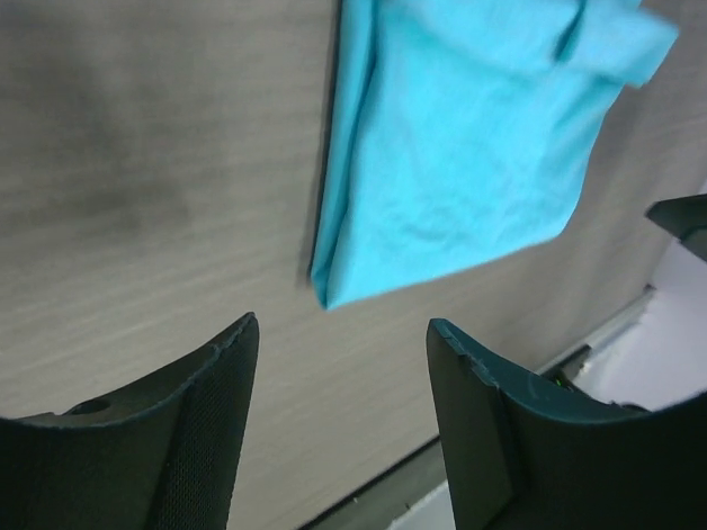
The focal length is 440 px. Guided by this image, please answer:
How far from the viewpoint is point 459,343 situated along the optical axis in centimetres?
11.3

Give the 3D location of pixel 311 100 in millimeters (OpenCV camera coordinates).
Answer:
(-17, -65, 176)

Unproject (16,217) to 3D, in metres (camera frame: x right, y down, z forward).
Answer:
(-0.104, -0.015, 0.135)

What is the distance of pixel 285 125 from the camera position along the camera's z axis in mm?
174

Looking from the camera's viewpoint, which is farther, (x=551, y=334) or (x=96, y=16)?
(x=551, y=334)

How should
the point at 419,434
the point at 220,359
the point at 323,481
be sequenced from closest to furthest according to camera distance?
1. the point at 220,359
2. the point at 323,481
3. the point at 419,434

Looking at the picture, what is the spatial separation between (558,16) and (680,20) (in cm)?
20.5

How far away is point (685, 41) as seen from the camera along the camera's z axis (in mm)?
344

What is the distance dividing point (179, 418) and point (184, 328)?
0.123 meters

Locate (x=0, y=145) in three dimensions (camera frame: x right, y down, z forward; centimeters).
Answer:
(-10.0, -3.4, 12.4)

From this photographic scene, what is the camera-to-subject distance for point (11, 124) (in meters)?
0.123

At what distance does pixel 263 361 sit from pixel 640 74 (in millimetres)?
274

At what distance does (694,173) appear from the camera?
0.534 m

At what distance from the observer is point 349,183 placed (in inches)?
7.53

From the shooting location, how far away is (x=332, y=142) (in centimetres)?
18.5

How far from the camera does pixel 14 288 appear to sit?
0.144m

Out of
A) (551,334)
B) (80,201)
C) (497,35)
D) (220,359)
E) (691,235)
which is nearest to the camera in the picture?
(220,359)

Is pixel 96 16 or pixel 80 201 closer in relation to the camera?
pixel 96 16

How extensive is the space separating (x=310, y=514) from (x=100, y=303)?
28.3cm

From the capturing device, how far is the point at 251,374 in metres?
0.138

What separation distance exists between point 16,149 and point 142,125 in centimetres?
3.5

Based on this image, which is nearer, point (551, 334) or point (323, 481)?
point (323, 481)

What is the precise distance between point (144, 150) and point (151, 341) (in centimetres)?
8.3
